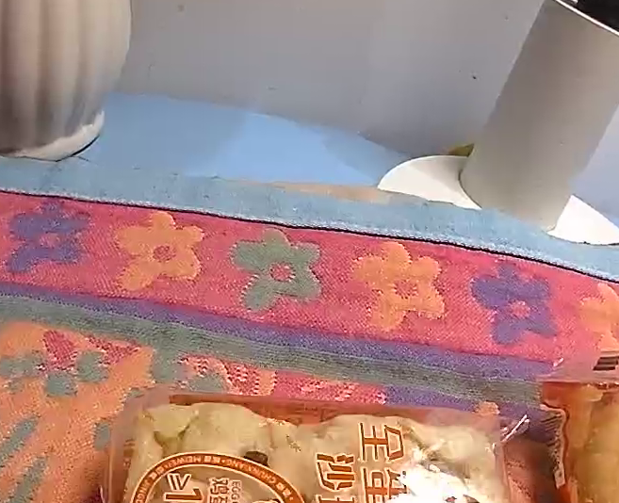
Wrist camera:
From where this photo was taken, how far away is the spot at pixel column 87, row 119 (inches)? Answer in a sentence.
The spot at pixel column 87, row 119 sits 9.6 inches from the camera.
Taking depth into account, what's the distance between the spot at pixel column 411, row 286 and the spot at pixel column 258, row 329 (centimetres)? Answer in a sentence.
The 3D distance between the spot at pixel column 411, row 286 and the spot at pixel column 258, row 329 comes to 4.9 centimetres.
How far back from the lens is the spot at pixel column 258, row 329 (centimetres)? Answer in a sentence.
The camera is separated from the spot at pixel column 258, row 329 by 16.4 centimetres.
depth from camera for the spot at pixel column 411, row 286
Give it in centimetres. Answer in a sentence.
The spot at pixel column 411, row 286 has a depth from the camera of 17.7 centimetres.
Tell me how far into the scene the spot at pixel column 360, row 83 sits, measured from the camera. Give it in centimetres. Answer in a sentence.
The depth of the spot at pixel column 360, row 83 is 30.0 centimetres.
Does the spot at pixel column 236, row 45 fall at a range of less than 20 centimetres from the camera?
No
